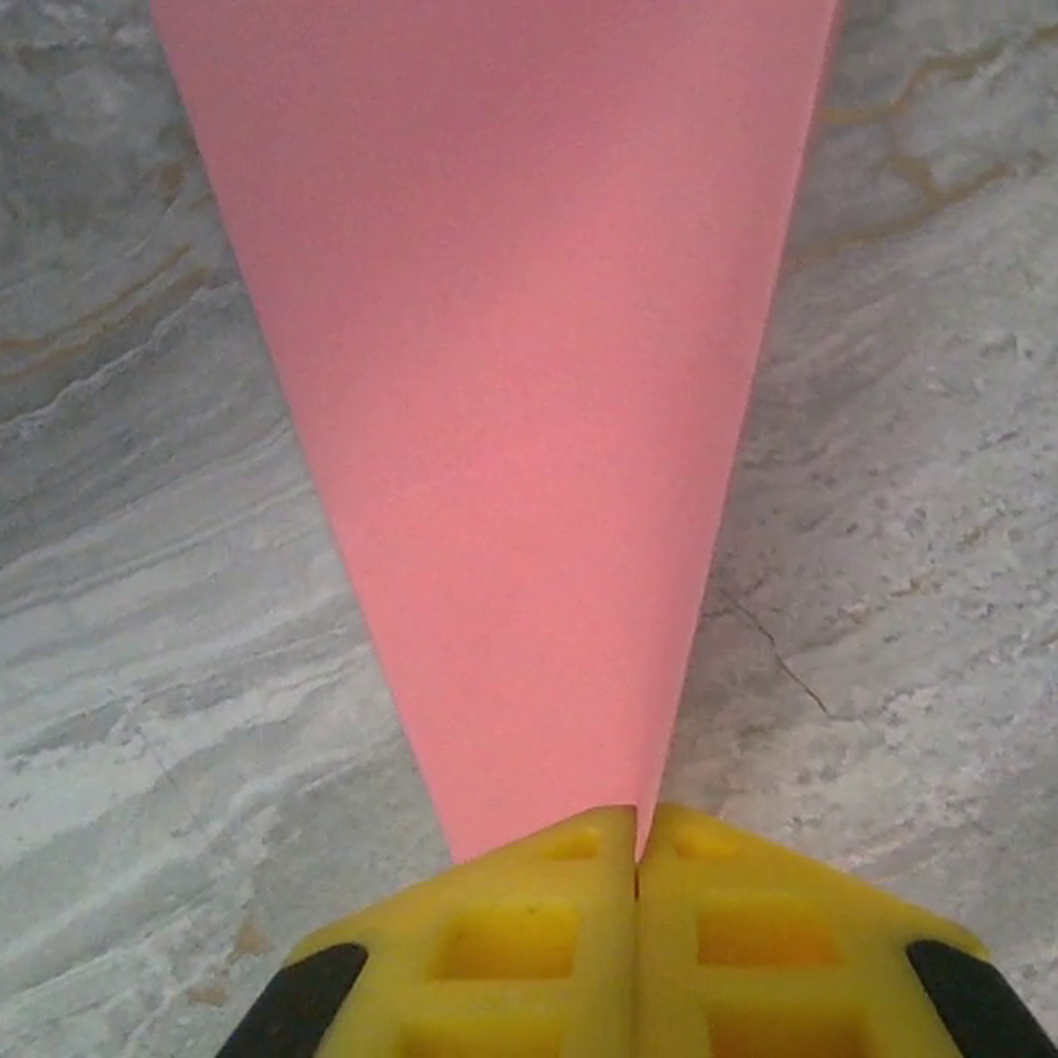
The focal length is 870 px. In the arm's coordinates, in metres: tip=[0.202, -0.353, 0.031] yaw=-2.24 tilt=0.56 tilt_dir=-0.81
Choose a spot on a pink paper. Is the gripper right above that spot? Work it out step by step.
Pink paper: at (521, 397)
Where the gripper would land: (621, 825)
Error right in the image ≈ -0.013 m
Error up in the image ≈ 0.053 m
Image right, in the arm's axes = (cos(yaw), sin(yaw)) = (cos(-2.24), sin(-2.24)) = (-0.620, -0.784)
Image up, in the arm's axes = (-sin(yaw), cos(yaw)) = (0.784, -0.620)
Move = error right × image right + error up × image up = -0.013 × (-0.620, -0.784) + 0.053 × (0.784, -0.620) = (0.050, -0.023) m
New position = tip + move = (0.202, -0.353) + (0.050, -0.023) = (0.252, -0.376) m
Length of the move = √(0.050² + (-0.023)²) = 0.055 m
Lined up (within 0.02 m)? 0.055 ≥ 0.02, so no
